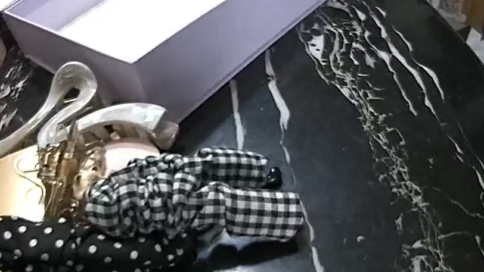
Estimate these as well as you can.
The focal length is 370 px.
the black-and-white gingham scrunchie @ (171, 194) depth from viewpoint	5.9 in
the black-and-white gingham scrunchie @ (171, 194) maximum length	3.7 in
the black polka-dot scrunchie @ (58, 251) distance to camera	5.3 in
